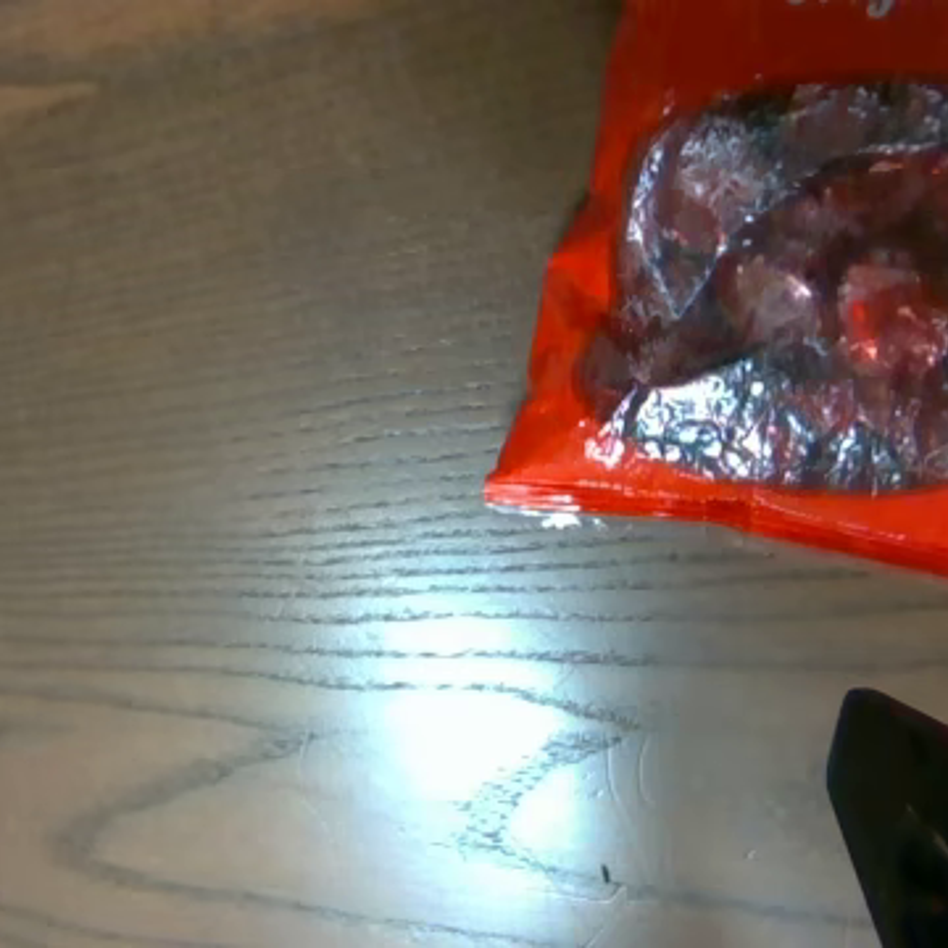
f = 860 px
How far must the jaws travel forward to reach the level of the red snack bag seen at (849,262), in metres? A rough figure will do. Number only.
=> 0.08
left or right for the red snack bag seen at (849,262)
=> right
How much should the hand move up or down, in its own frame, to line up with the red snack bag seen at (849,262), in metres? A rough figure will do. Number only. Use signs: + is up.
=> 0.04
